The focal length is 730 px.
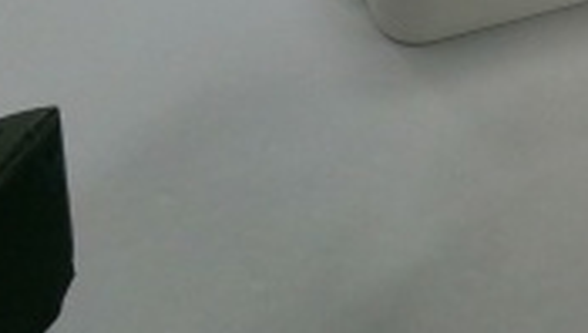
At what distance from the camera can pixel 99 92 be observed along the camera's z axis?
0.190 meters

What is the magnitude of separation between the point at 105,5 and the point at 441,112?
0.326 ft

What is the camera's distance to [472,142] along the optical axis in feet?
0.552

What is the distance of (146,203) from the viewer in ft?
0.567

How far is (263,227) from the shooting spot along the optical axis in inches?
6.53

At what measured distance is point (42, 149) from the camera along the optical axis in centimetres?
9.0

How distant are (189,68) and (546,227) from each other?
95 millimetres

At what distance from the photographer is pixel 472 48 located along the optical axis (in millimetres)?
180

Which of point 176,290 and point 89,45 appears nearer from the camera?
point 176,290

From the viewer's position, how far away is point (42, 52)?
0.199 metres

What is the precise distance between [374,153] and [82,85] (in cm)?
8.0

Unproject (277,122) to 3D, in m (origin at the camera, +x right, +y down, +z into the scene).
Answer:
(-0.004, -0.011, 0.178)

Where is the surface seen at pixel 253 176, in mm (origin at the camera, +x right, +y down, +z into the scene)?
(-10, 2, 172)

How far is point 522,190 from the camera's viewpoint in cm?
16.1

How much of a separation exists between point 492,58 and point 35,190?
0.124 metres

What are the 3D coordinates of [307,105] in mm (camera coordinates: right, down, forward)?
(3, -15, 179)

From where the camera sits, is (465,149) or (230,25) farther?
(230,25)

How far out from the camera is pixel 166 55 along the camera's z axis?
192mm

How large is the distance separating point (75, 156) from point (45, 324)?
9.5cm

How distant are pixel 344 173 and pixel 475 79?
4.0 cm
